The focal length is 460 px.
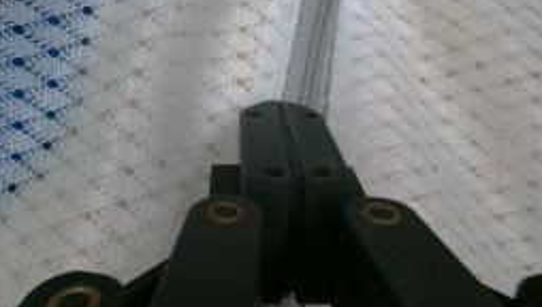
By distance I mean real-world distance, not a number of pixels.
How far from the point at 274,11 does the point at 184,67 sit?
26mm

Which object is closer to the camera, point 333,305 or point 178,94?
point 333,305

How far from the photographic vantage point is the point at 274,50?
0.112 m

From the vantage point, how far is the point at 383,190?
108mm

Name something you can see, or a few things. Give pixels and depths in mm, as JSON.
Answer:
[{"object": "zip", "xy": [319, 24], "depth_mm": 115}]

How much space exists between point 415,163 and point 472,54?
0.122 feet

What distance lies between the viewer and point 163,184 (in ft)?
0.348

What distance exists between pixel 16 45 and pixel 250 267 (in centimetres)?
8.1

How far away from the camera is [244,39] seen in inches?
4.45

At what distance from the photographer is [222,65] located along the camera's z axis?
0.364ft

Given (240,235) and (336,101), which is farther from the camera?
(336,101)

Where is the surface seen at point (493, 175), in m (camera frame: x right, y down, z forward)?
(0.059, 0.006, 0.126)

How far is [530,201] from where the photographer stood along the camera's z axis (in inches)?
4.95

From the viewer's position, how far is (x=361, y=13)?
11.9 cm

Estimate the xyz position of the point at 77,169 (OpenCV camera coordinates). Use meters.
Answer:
(-0.046, 0.004, 0.107)

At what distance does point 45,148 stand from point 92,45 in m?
0.027

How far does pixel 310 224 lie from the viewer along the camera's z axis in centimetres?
7.9

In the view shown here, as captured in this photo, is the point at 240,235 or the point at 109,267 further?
the point at 109,267
